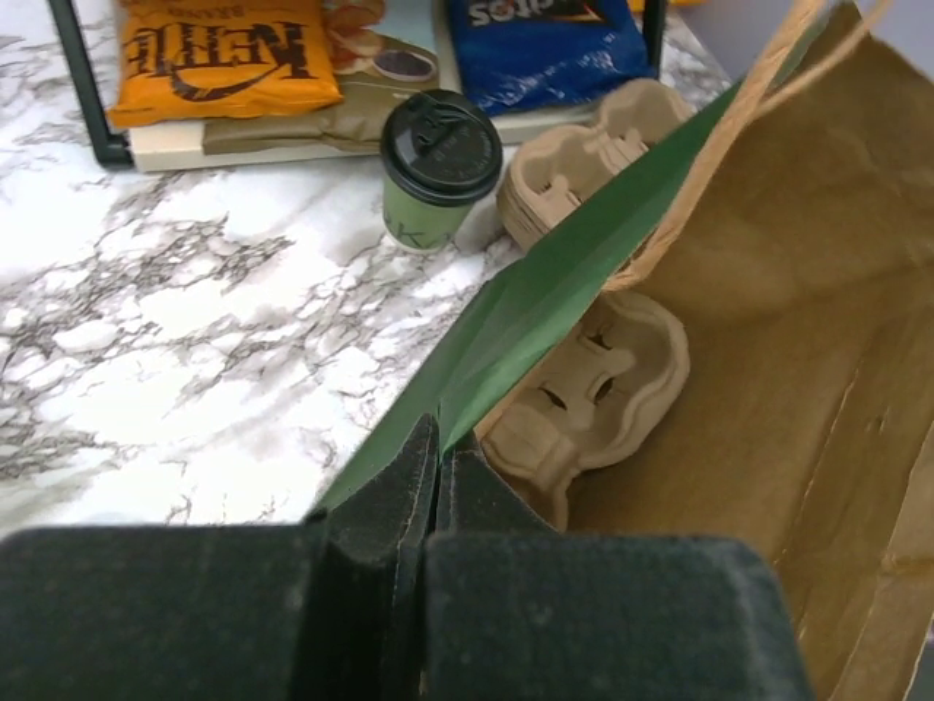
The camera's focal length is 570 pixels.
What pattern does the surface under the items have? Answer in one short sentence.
It has a white marble pattern with grey veins.
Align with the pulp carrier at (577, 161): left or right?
Right
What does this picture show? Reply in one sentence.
A gripper holds the edge of an open brown and green paper bag with a molded cup carrier inside, on a marbled surface near a lidded paper cup, more carriers and a rack of snack bags.
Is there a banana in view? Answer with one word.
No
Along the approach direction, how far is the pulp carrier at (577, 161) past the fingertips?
Roughly 36.7 cm
